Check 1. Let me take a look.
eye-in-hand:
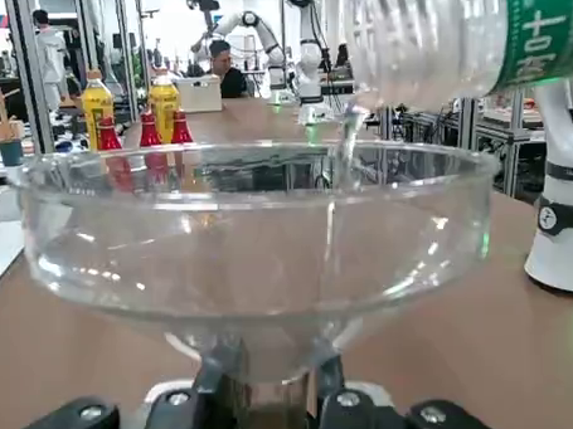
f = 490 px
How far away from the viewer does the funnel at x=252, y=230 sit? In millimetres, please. 88 mm
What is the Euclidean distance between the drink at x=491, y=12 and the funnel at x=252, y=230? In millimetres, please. 134 mm
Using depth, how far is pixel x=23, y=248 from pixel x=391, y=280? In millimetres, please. 1164 mm
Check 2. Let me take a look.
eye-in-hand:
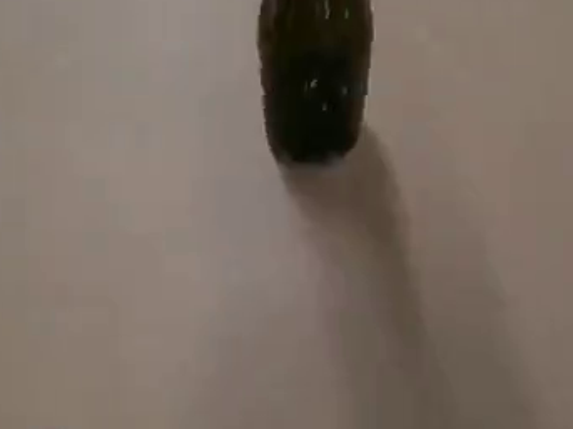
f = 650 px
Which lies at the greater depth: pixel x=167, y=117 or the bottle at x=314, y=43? pixel x=167, y=117
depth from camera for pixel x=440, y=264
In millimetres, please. 518 mm
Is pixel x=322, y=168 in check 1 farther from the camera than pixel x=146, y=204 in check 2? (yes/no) no
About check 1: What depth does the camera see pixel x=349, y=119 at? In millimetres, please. 205 mm
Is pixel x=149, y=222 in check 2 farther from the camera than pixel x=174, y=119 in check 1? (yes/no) no
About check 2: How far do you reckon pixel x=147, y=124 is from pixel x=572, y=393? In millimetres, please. 415 mm
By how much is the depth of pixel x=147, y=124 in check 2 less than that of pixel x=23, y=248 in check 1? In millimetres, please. 500 mm
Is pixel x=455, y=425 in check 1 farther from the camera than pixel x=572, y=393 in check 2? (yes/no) no
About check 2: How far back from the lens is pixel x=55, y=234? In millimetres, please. 539 mm
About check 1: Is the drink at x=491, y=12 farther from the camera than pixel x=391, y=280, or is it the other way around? the drink at x=491, y=12
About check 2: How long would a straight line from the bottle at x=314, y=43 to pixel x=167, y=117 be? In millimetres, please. 192 mm
